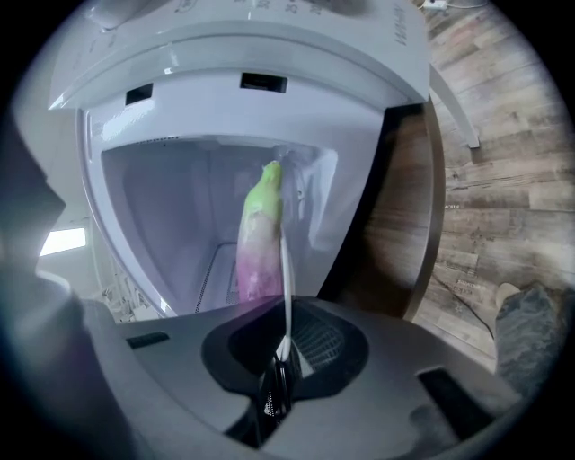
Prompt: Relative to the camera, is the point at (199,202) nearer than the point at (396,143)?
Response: nope

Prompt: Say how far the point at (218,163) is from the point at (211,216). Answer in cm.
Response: around 13.9 centimeters

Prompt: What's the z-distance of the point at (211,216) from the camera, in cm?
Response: around 33.4 centimeters

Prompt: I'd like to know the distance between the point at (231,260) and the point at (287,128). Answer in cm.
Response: around 37.5 centimeters

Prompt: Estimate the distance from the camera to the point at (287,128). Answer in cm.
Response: around 6.6 centimeters

